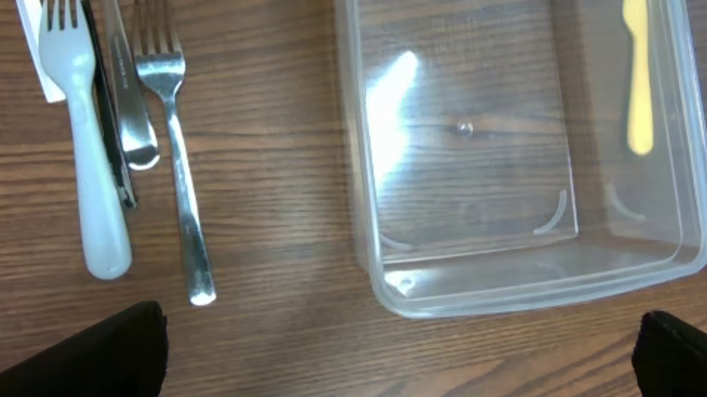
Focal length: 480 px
Estimate depth: the metal fork at 156,43. Report lengths in mm. A rough figure will do. Write numbers in words.
two hundred seventy-seven millimetres
Can you tell how far the yellow knife at 641,126 is from the camera? Report lengths in mm. A rough figure will do. Write numbers in words.
two hundred ninety-six millimetres
Measure the sideways offset of the metal fork at 156,43 from the jaws. Report lengths in mm. A rough figure will do. Write numbers in words.
one hundred forty-two millimetres to the left
How far vertically does the metal fork at 156,43 sit from the gripper's forward line, in the gripper's own frame? Report lengths in mm. A rough figure will do. Write numbers in words.
eight millimetres up
relative position of the thin utensil at 67,52 wrt fingertips in gripper coords
Report lengths in mm. A rough figure will do. Write numbers in words.
one hundred eighty-one millimetres to the left, then nine millimetres up, then one hundred eighty-five millimetres forward
Checking alignment with the yellow knife at 641,126: does the arm go left or right?
right
